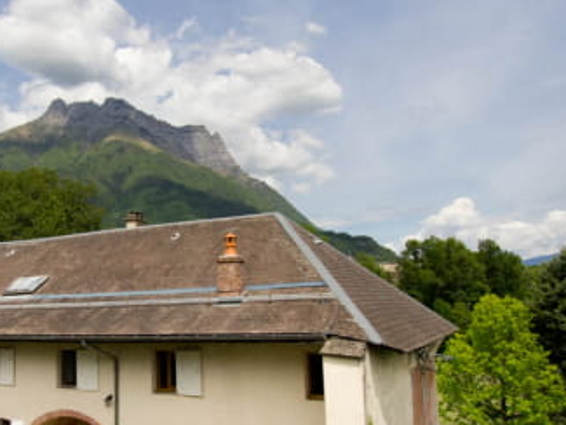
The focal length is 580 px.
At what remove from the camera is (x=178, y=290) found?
14.2 meters

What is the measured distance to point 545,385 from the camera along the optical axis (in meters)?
23.3

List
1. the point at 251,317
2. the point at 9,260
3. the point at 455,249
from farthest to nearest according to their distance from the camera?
1. the point at 455,249
2. the point at 9,260
3. the point at 251,317

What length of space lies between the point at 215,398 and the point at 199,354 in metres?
0.98

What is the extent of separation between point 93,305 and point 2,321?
2630mm

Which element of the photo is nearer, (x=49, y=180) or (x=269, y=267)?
(x=269, y=267)

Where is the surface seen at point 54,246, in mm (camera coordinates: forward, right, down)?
(19175, -8017, 1212)

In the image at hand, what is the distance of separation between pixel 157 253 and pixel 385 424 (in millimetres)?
7788

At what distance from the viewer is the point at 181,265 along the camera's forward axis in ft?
50.5

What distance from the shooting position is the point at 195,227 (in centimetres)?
1743

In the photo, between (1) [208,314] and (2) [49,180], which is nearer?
(1) [208,314]

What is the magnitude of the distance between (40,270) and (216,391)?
28.0 feet

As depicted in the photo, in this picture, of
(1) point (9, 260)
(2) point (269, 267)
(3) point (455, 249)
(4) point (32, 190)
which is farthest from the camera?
(3) point (455, 249)

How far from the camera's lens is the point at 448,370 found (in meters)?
25.4

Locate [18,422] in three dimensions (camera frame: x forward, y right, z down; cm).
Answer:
(1393, -697, 557)

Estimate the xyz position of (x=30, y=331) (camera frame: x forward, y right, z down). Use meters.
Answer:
(13.36, -6.29, 2.99)

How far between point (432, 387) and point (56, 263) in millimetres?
12715

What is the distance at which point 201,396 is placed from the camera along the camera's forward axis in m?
12.3

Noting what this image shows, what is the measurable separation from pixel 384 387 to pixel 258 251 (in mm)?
4550

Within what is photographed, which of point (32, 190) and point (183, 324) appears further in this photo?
point (32, 190)

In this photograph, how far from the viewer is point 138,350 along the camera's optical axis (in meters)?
12.9

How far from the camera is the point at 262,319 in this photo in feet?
38.8

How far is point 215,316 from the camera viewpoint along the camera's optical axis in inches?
487
